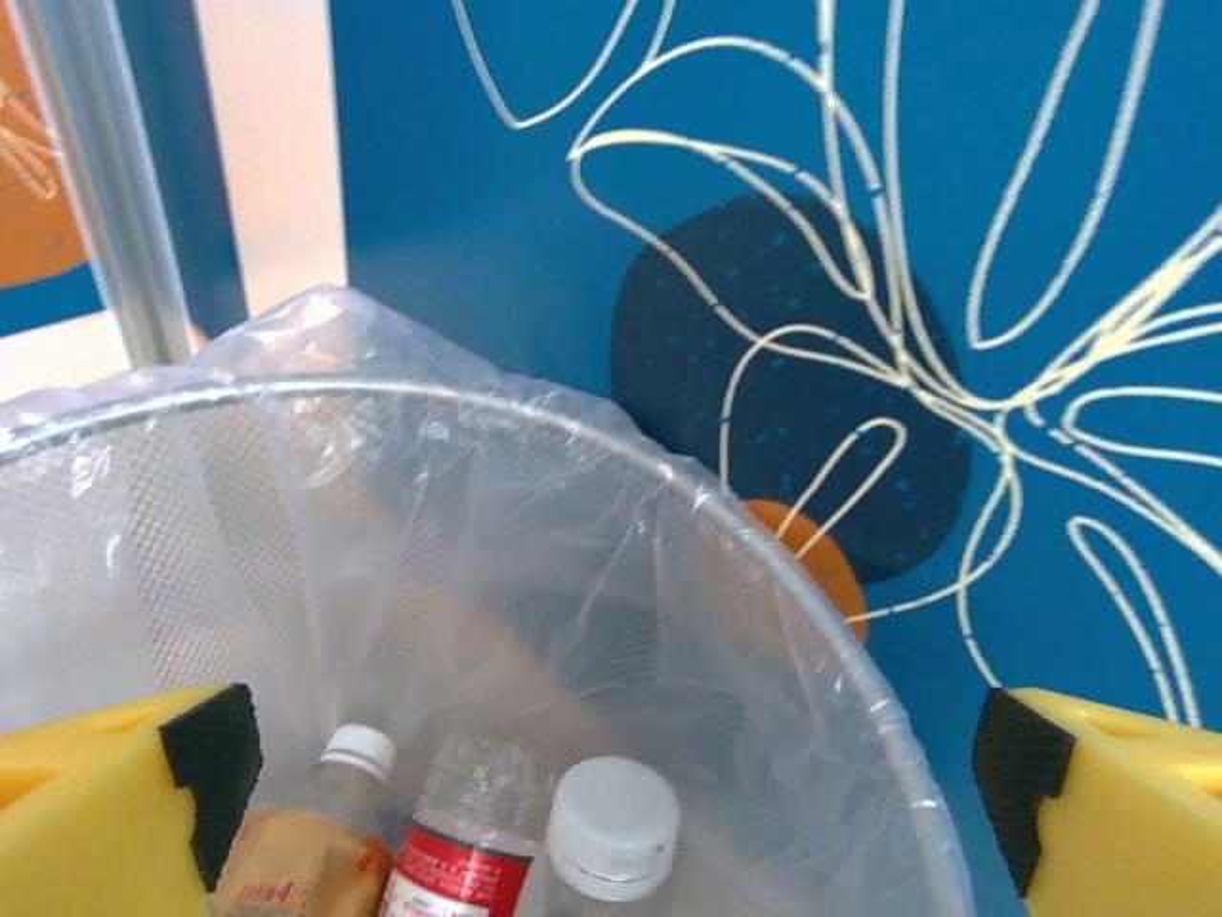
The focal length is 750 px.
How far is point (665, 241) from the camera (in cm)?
19.9
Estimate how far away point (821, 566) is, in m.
0.206
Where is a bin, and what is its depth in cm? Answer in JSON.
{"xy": [413, 553], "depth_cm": 26.7}
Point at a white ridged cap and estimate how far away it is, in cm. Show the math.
Location: (613, 830)
Opposite edges: (551, 819), (674, 839)
Size in pixels = sqrt((674 - 551)**2 + (839 - 819)**2) = 125 px
True size ~ 3.8 cm
Distance from the camera = focal length * true size / size in pixels = 750 * 3.8 / 125 = 22.8 cm
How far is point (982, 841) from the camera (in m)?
0.205
